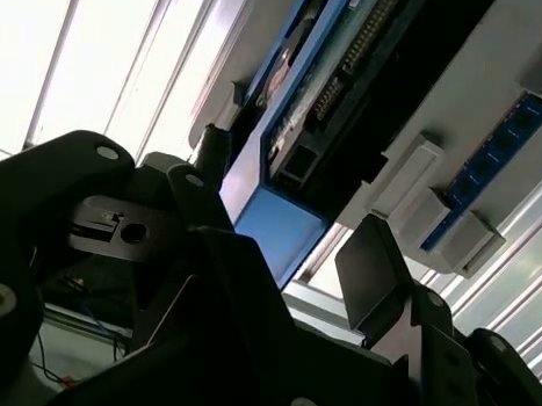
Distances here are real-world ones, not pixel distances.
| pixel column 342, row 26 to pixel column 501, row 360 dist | 9.5 centimetres |
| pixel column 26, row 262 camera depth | 6.8 centimetres |
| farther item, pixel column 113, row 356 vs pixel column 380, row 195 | Pixel column 113, row 356 |
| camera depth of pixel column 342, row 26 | 12.8 centimetres |
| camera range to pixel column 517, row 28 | 25.0 centimetres |
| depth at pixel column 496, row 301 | 34.7 centimetres |
